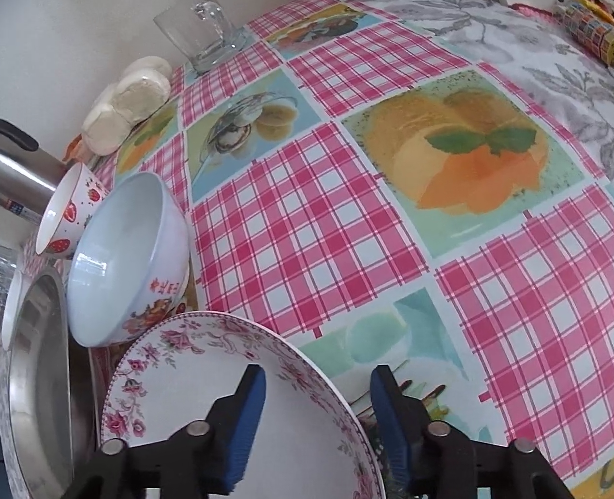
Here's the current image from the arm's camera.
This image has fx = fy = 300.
real distance the spot at pixel (320, 231) to the spot at pixel (184, 411): 13.0 cm
the spot at pixel (184, 411) observed depth: 14.3 cm
est. distance the spot at pixel (475, 81) to the spot at pixel (559, 320): 16.9 cm
